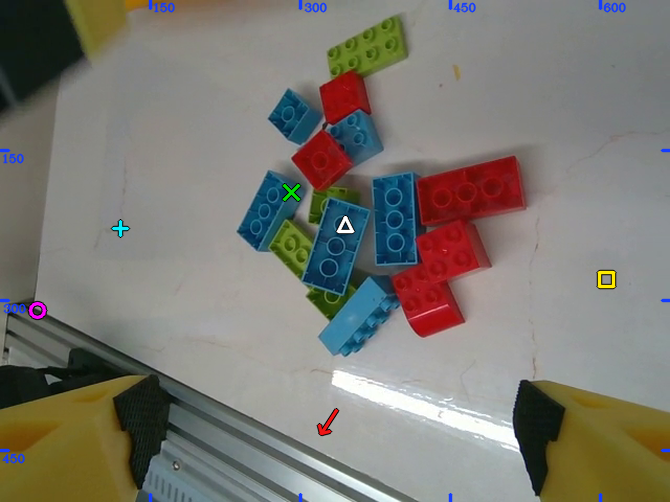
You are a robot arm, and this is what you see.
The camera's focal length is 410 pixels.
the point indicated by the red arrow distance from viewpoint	340 mm
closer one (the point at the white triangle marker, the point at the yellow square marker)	the point at the yellow square marker
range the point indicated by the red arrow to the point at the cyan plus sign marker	348 mm
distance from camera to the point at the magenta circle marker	619 mm
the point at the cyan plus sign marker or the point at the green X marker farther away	the point at the cyan plus sign marker
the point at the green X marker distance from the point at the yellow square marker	228 mm
